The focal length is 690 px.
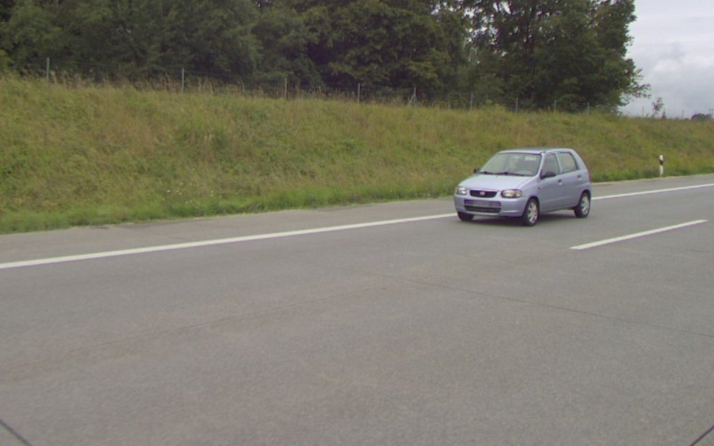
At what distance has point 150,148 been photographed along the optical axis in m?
19.3

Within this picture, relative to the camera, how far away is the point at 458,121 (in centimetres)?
3410

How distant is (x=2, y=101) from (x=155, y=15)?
504 inches

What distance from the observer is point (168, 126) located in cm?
2066

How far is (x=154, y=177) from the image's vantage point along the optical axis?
17.9 meters

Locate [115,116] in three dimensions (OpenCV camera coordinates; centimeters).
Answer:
(-718, -300, 1976)

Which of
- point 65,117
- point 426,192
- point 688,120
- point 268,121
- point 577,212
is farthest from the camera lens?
point 688,120

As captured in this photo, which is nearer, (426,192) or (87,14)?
(426,192)

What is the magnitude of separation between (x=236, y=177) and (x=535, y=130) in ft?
77.8

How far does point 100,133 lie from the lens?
18.9 metres

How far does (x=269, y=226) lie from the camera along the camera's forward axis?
1248cm

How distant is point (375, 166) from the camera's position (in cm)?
2518

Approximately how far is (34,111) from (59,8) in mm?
12883

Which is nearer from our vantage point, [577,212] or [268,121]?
[577,212]

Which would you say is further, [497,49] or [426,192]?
[497,49]

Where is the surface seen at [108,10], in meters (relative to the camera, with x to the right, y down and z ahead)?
(-10.73, -8.82, 28.35)

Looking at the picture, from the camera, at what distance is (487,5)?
65766mm

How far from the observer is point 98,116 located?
1969 cm

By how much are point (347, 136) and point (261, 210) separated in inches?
472

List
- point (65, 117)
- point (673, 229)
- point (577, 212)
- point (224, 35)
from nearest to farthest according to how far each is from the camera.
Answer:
point (673, 229) → point (577, 212) → point (65, 117) → point (224, 35)

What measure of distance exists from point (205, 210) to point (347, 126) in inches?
520

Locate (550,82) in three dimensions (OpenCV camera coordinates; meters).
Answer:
(17.22, -12.29, 65.07)

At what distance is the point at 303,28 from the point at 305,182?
19562 millimetres
